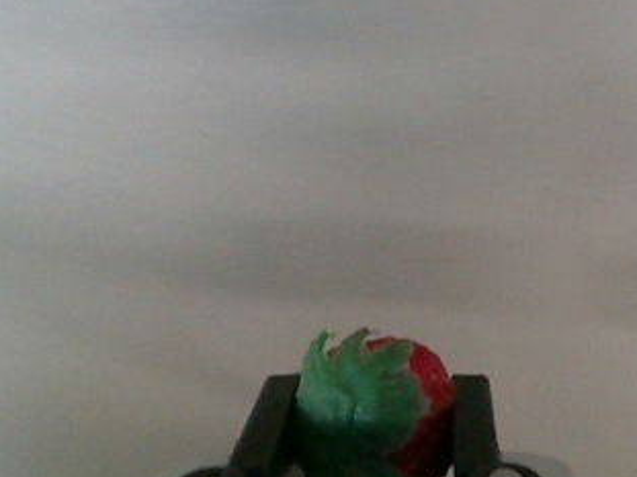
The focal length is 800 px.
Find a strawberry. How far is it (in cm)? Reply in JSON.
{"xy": [375, 422], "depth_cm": 13.2}
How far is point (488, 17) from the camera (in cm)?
22.5
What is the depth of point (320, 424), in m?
0.135
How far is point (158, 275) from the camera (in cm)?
28.2
